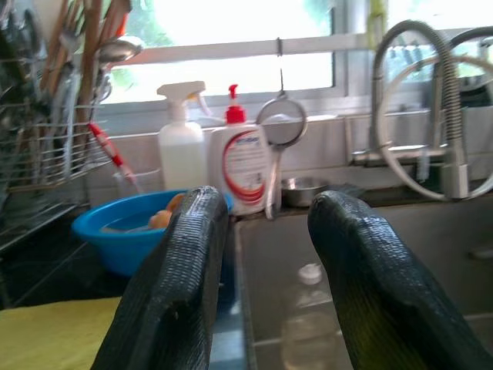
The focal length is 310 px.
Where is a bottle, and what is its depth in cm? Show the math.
Position in the image: (182, 149)
Edge pixels: (158, 136), (202, 134)
Size in pixels = √((202 - 158)² + (136 - 134)²) = 44 px
Real size ≈ 6.5 cm
Depth = focal length · real size / size in pixels = 310 · 6.5 / 44 = 45.8 cm
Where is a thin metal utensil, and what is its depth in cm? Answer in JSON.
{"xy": [281, 117], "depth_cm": 49.0}
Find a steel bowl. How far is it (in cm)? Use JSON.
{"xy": [300, 190], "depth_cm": 47.1}
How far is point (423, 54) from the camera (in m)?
0.49
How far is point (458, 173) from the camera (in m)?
0.30
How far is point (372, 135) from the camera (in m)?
0.47
